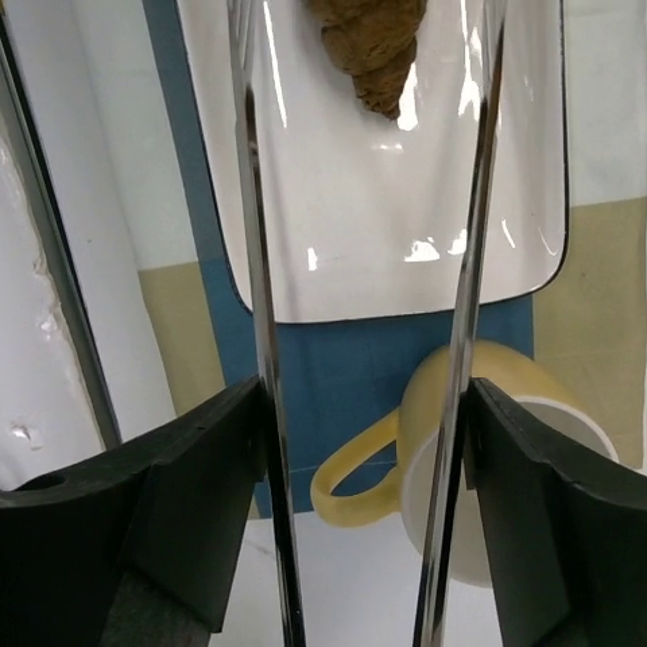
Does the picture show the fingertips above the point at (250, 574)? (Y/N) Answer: Y
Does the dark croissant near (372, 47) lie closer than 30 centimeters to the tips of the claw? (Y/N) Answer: Y
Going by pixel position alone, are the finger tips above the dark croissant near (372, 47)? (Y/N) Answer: N
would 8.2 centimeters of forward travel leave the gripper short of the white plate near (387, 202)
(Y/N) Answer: Y
